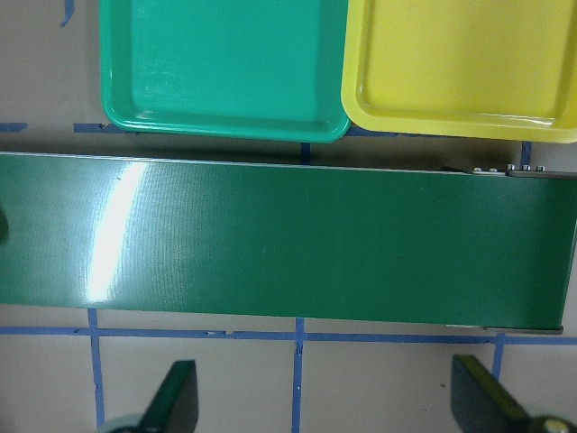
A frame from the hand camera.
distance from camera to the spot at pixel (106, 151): 45.4cm
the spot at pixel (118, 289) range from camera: 41.2cm
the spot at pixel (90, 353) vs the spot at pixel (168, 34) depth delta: 7.8cm
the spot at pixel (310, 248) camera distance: 40.2cm
